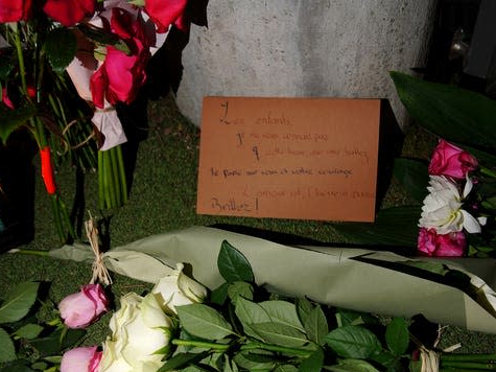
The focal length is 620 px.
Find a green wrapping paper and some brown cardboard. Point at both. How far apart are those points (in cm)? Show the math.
Green wrapping paper: pixel (326, 273), depth ≈ 66.8 cm
Brown cardboard: pixel (288, 157), depth ≈ 79.2 cm
Gap across the image ≈ 14.0 cm
Depth gap = 79.2 − 66.8 = 12.4 cm
Straight-line distance = √(gap across the image² + depth gap²) = √(14.0² + 12.4²) = 18.7 cm
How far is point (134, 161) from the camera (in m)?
0.934
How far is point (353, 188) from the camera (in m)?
0.795
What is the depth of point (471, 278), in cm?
65.5
